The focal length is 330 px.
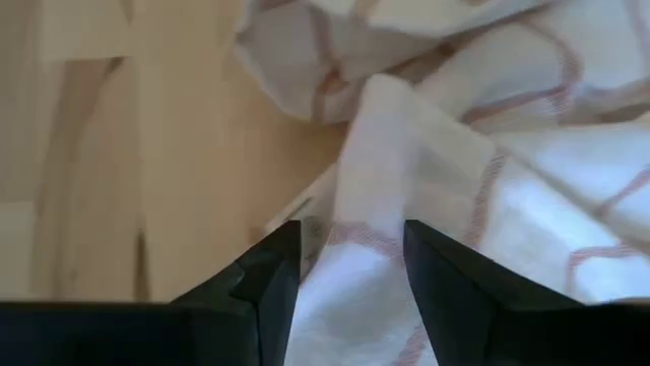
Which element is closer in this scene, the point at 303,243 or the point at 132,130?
the point at 303,243

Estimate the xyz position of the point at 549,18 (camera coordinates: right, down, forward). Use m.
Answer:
(0.082, -0.059, 0.117)

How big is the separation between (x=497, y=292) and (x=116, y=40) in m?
0.207

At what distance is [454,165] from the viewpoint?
4.26 inches

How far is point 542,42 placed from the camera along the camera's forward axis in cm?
11.7

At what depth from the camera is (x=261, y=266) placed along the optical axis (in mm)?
71

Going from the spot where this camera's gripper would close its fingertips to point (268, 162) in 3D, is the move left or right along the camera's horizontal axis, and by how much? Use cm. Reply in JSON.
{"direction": "left", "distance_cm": 3.8}

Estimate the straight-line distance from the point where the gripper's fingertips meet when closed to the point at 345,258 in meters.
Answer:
0.012

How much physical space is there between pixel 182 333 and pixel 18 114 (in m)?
0.183

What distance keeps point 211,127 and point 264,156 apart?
31mm

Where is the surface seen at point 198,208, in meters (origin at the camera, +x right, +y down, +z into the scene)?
(-0.058, 0.012, 0.152)

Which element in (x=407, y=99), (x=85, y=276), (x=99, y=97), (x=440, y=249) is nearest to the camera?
(x=440, y=249)

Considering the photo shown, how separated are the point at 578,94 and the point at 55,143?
22.3cm

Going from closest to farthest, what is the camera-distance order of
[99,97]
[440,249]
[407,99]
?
1. [440,249]
2. [407,99]
3. [99,97]

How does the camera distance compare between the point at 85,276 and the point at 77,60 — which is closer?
the point at 85,276

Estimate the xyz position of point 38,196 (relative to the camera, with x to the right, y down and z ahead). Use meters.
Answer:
(-0.126, 0.006, 0.143)

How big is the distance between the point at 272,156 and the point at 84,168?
0.283ft

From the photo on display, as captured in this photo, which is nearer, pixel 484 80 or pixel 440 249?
pixel 440 249

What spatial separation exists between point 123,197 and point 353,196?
11.2 centimetres

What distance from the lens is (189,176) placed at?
0.513ft

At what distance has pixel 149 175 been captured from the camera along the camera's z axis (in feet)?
0.504

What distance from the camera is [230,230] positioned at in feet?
0.495

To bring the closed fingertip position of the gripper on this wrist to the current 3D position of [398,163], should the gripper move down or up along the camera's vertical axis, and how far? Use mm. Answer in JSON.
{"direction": "up", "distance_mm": 25}

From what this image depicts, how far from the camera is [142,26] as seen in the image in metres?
0.179

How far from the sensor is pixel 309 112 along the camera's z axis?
0.151 meters

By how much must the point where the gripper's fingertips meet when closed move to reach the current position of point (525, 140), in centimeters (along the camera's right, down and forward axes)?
(6.3, -3.4, 0.9)

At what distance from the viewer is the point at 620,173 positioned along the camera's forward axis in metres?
0.119
